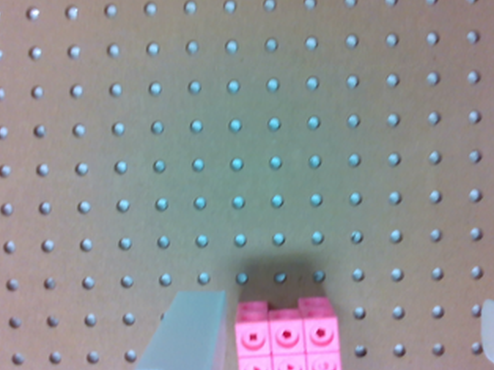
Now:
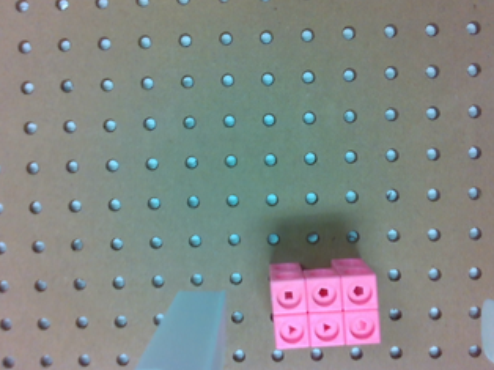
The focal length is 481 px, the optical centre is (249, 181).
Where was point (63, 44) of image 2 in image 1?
[39, 91]
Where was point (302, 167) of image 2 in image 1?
[269, 209]
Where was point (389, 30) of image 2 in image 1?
[351, 81]
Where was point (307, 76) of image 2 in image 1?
[273, 123]
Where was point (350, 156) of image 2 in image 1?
[315, 199]
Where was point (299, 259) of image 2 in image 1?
[267, 297]
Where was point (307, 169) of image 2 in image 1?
[274, 211]
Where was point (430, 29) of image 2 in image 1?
[391, 79]
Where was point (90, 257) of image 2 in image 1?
[64, 296]
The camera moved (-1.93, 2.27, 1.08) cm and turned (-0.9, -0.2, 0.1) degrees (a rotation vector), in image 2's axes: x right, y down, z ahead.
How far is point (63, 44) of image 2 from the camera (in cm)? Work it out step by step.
In image 1: (39, 91)
Lens distortion: small
Without the rotation = (39, 91) rotated by (0.9, 0.2, -0.1) degrees = (40, 84)
Shift in y = 84 - 44 = 40 px
Pixels from centre = 84 - 181 = -97 px
Depth = (focal length * move down - pixels from centre * move ahead) / shift = (481 * 2.27 - (-97) * 1.08) / 40 = (1091.87 - (-104.76)) / 40 = 1196.63 / 40 = 29.9 cm
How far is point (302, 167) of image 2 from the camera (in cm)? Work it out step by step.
In image 1: (269, 209)
Lens distortion: small
Without the rotation = (269, 209) rotated by (0.9, 0.2, -0.1) degrees = (271, 201)
Shift in y = 201 - 167 = 34 px
Pixels from centre = 201 - 181 = 20 px
Depth = (focal length * move down - pixels from centre * move ahead) / shift = (481 * 2.27 - 20 * 1.08) / 34 = (1091.87 - 21.6) / 34 = 1070.27 / 34 = 31.5 cm
